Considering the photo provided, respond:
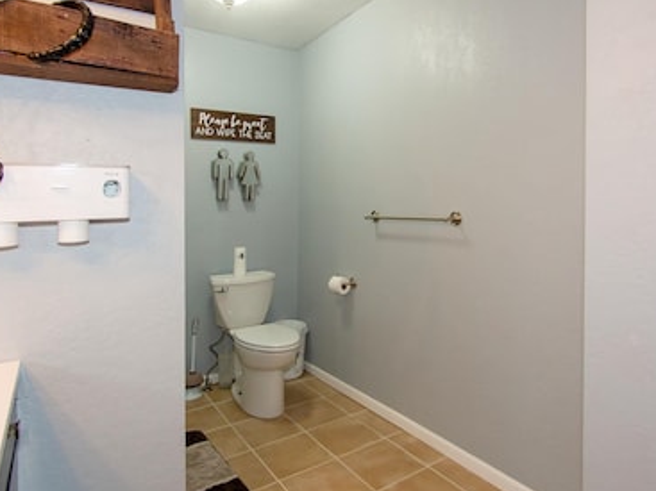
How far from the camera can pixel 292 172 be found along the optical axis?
10.8ft

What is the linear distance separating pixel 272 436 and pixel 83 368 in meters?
1.41

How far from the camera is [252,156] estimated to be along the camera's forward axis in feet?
10.1

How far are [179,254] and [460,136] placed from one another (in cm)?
138

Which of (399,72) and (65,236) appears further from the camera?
(399,72)

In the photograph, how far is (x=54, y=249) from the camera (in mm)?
1181

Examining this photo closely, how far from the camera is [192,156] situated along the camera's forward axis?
113 inches

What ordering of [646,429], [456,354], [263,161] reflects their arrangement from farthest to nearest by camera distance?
[263,161], [456,354], [646,429]

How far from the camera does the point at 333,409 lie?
2700 millimetres

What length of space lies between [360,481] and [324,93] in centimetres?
236

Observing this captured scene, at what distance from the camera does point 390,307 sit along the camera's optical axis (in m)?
2.47

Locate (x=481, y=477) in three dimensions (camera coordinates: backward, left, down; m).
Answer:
(-2.00, -0.72, 1.06)

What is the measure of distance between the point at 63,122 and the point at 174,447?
1010 millimetres

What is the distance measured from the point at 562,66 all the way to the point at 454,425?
5.58 ft

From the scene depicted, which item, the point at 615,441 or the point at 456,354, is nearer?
the point at 615,441

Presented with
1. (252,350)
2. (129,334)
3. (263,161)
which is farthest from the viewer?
(263,161)

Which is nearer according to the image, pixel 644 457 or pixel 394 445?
pixel 644 457

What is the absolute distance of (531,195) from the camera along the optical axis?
170 cm

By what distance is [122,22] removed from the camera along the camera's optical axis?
1081 mm

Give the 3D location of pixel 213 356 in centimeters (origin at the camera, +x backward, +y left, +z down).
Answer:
(-310, 80, 77)

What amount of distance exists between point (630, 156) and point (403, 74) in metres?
1.51

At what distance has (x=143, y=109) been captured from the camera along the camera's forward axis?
1.24 meters

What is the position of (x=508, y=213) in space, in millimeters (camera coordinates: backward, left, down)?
(-1791, -790, -148)
